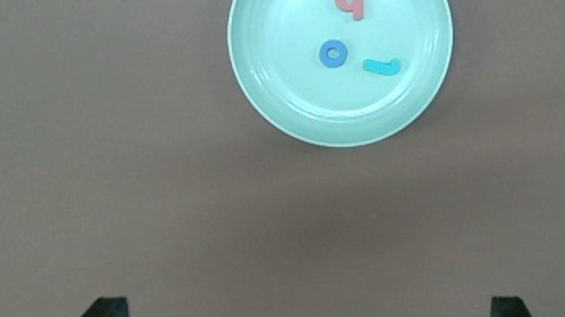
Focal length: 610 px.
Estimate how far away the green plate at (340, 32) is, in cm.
53.6
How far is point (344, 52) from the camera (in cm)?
56.0
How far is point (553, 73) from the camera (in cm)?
57.1
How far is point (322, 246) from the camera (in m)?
0.597
